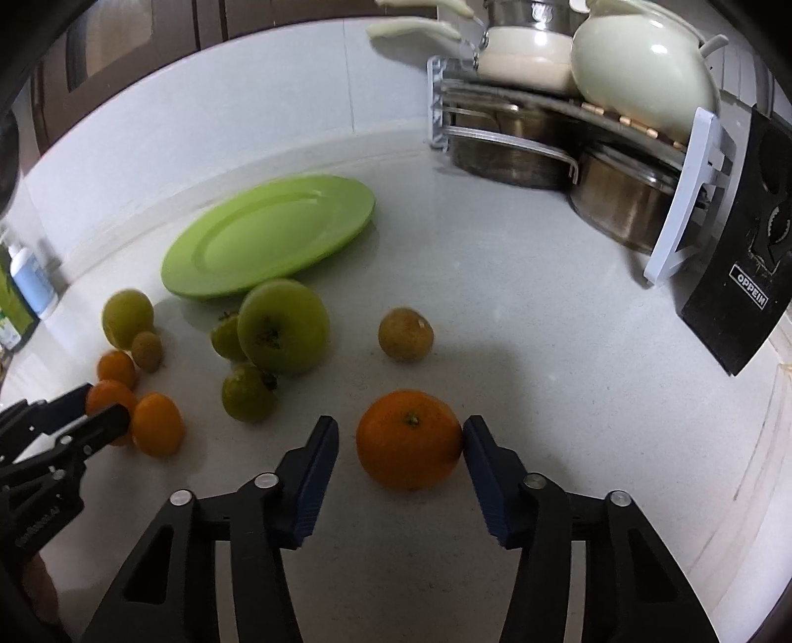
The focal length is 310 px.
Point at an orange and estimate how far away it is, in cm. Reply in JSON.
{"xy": [408, 438], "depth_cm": 10.3}
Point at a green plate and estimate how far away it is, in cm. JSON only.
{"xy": [281, 226], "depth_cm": 27.0}
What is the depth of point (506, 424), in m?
0.139
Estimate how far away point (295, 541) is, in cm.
6.1
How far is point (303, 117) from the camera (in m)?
0.344
